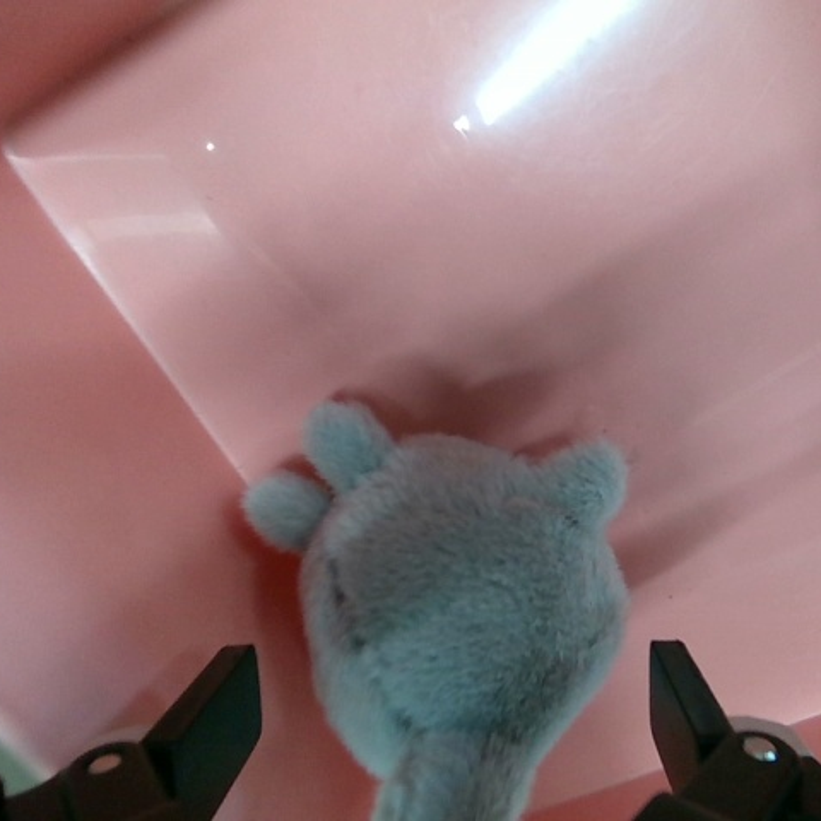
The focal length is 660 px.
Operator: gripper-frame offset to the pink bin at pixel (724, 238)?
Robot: 73 millimetres to the right, 105 millimetres up, 29 millimetres forward
